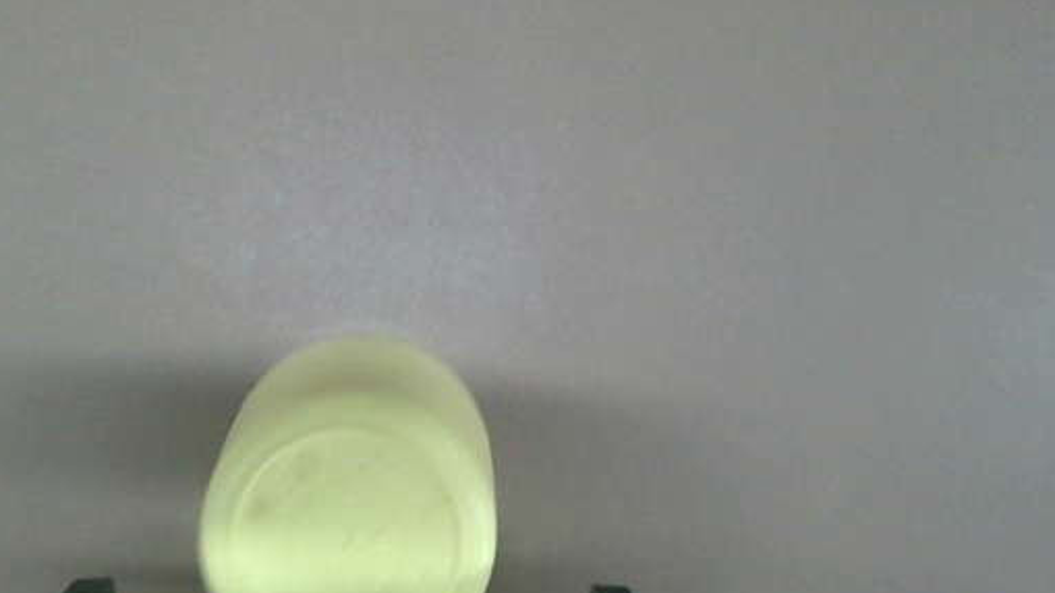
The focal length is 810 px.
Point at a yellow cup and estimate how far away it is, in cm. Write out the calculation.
Pixel: (351, 496)
Edge pixels: (204, 511), (494, 511)
Apparent span = 494 - 204 = 290 px
Real span ≈ 5.6 cm
Distance = focal length · real span / apparent span = 810 · 5.6 / 290 = 15.6 cm
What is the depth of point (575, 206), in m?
0.24
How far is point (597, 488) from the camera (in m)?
0.24
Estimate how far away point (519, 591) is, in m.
0.23
